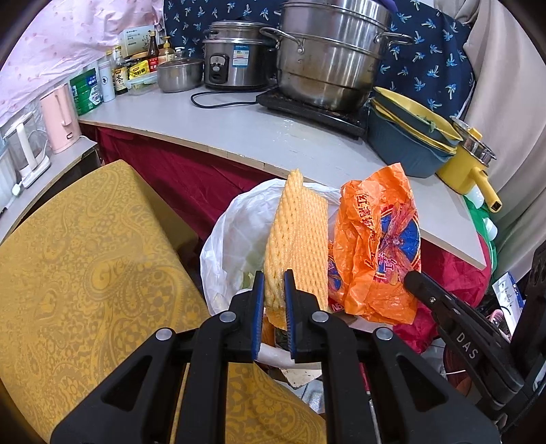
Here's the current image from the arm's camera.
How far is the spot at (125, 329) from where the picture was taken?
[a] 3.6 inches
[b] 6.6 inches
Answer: b
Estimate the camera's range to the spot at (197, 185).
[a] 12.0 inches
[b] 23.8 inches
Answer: b
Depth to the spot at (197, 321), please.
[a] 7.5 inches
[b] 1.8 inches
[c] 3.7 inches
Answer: a
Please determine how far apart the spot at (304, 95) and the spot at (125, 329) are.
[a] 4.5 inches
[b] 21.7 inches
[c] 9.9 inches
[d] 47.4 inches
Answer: b
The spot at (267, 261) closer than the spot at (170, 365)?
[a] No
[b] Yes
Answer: a
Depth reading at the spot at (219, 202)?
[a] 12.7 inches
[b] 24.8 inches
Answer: b
